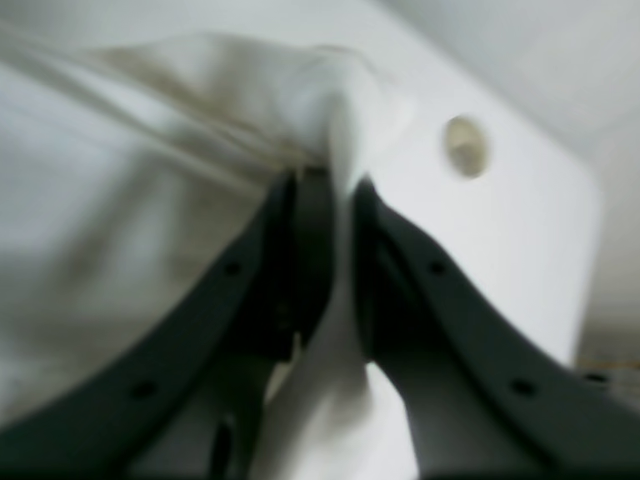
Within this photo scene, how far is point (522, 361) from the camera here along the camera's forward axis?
63mm

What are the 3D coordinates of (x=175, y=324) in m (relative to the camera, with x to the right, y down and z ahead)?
(-0.022, 0.013, 0.072)

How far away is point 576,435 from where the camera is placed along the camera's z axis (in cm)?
5.1

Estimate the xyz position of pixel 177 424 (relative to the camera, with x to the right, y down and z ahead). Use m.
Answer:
(-0.018, 0.023, 0.058)

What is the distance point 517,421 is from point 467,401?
1.1 cm

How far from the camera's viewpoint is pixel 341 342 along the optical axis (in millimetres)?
99

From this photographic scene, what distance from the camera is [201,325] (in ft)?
0.236

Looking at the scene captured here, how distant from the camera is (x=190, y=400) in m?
0.061

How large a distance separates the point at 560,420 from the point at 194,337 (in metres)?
0.050

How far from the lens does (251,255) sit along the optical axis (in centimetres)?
8.8

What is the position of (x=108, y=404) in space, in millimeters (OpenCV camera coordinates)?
(-26, 20, 58)

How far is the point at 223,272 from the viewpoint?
0.084 m

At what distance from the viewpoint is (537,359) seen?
6.3 cm

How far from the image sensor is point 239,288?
0.262ft
